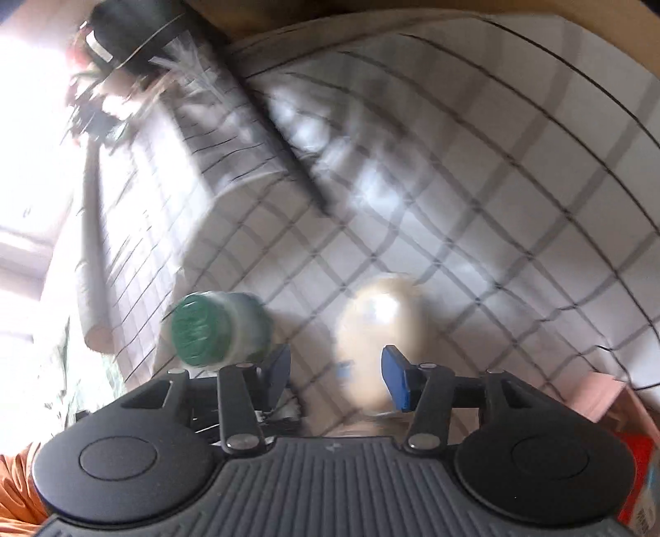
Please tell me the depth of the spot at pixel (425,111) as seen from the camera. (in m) 0.212 meters
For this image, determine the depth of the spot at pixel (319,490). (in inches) 1.7 inches
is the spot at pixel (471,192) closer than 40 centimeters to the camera yes
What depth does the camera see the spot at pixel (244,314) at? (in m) 0.258 meters
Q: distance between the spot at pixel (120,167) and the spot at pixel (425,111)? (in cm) 68.1 centimeters
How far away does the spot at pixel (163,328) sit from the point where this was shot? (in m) 0.361 meters
